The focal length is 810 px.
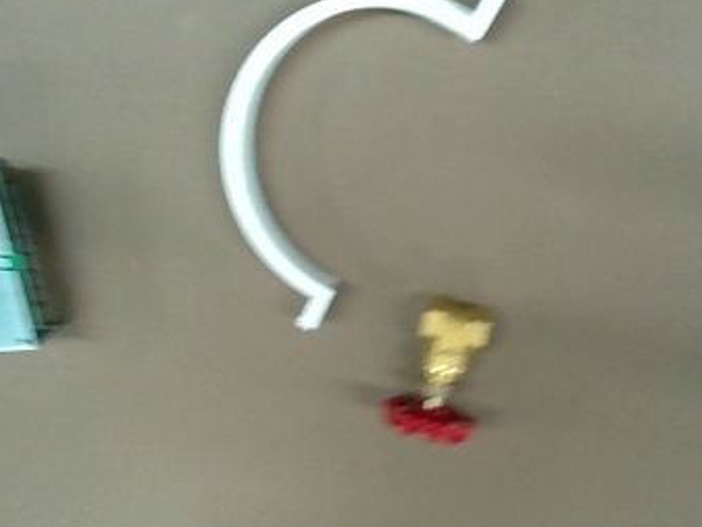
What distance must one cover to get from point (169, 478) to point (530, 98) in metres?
0.310

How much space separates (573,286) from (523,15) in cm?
14.5

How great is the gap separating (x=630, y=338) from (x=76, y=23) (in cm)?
33.4

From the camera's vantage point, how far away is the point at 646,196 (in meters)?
0.413

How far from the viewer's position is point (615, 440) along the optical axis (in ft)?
1.497

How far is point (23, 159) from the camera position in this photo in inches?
17.99

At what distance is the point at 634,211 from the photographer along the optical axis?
16.38 inches

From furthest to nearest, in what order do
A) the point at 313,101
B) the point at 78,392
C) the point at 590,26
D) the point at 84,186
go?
the point at 78,392, the point at 84,186, the point at 313,101, the point at 590,26

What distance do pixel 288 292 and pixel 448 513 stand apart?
6.62 inches

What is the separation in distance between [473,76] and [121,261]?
0.714ft

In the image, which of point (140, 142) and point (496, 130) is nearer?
point (496, 130)

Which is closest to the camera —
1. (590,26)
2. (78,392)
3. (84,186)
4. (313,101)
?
(590,26)

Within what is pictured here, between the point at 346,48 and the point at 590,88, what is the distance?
0.125 metres

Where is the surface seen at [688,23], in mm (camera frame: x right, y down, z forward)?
(167, -119, 385)

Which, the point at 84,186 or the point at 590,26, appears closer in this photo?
the point at 590,26

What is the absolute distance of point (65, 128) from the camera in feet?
1.471

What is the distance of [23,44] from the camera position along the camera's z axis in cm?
43.8

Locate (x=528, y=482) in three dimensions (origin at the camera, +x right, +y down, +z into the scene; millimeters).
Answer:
(107, 132, 472)

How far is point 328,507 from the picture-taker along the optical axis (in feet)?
1.629

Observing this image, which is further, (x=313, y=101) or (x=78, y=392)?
(x=78, y=392)

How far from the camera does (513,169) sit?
41.9 cm

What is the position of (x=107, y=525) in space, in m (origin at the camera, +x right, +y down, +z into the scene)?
(-0.151, 0.165, 0.522)

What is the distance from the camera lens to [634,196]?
41.4 centimetres
